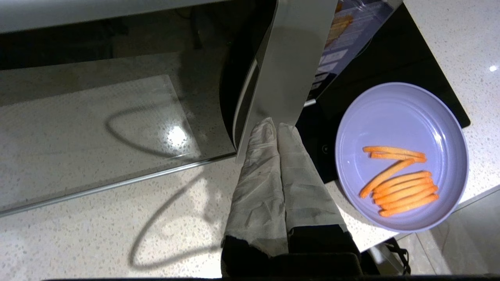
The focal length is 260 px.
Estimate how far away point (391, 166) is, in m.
0.353
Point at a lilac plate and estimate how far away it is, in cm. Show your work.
Pixel: (396, 116)
Endpoints: (401, 82), (401, 231)
Apparent span = 231 − 82 = 149 px
Real span ≈ 20.0 cm
Distance = focal length × real span / apparent span = 260 × 20.0 / 149 = 34.9 cm
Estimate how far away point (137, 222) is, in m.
0.317
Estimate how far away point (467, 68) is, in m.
0.432
